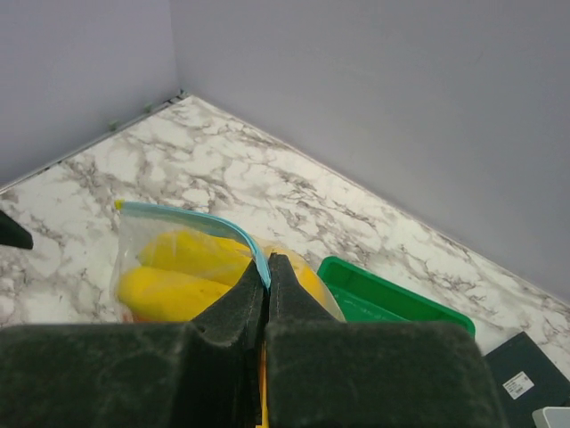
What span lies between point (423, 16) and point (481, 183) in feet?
0.969

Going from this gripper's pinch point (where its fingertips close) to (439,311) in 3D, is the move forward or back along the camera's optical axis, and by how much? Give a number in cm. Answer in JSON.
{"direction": "forward", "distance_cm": 38.5}

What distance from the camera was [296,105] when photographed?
2.484 feet

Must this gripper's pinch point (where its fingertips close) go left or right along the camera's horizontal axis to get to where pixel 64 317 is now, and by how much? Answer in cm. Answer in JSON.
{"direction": "left", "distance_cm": 32.4}

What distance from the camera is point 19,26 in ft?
1.910

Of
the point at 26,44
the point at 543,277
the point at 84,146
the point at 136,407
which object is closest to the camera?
the point at 136,407

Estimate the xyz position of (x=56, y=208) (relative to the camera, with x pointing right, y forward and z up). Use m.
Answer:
(-0.424, 0.633, 0.015)

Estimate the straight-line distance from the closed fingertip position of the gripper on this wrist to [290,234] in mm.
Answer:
514

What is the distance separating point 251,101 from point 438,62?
16.95 inches

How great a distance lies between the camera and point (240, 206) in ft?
2.269

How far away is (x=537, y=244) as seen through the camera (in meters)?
0.621

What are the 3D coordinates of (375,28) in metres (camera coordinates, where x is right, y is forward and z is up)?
(0.144, 0.569, 0.309)

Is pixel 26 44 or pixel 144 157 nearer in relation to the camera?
pixel 26 44

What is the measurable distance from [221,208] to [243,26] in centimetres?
37.8

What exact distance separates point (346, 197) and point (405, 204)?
0.125 m

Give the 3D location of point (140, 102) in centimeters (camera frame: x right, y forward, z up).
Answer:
(-36.8, 86.6, 28.6)

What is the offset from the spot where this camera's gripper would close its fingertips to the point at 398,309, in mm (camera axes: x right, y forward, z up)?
(187, 420, -133)

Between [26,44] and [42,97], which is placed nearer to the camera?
[26,44]

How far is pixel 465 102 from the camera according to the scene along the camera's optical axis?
1.819 ft

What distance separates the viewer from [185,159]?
75.8cm

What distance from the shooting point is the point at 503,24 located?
469 millimetres

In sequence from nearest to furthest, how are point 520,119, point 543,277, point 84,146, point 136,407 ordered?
point 136,407 < point 520,119 < point 543,277 < point 84,146

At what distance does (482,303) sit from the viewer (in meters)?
0.619

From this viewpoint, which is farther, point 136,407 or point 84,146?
point 84,146

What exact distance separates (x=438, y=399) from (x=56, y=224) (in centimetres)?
71.9

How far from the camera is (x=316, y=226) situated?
2.244 feet

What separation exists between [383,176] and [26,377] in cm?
74.5
